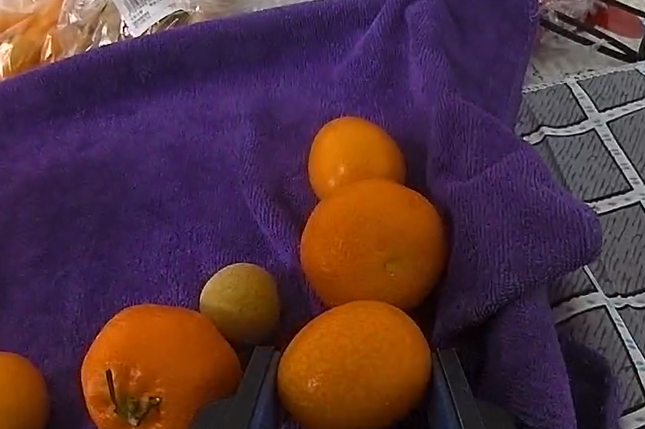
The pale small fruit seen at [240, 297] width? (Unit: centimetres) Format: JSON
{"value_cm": 2}

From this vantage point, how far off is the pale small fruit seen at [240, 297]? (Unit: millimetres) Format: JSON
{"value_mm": 133}

